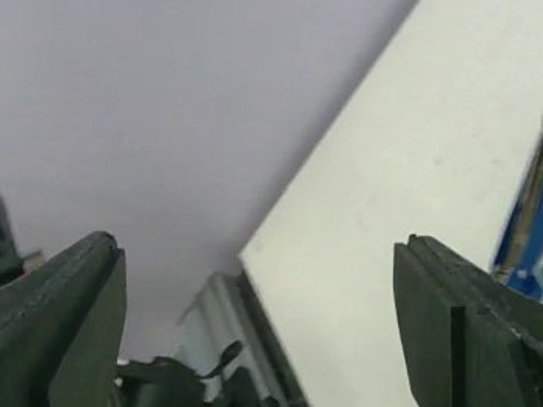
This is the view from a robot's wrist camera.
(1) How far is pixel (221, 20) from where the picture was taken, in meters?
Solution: ~0.763 meters
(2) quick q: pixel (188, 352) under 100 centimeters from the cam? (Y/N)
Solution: Y
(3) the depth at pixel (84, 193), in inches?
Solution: ~31.6 inches
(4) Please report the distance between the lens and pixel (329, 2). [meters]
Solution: ~0.789 meters
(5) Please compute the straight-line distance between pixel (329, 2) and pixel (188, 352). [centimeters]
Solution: ~46.6 centimeters
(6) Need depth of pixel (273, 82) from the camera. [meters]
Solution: ~0.811 meters
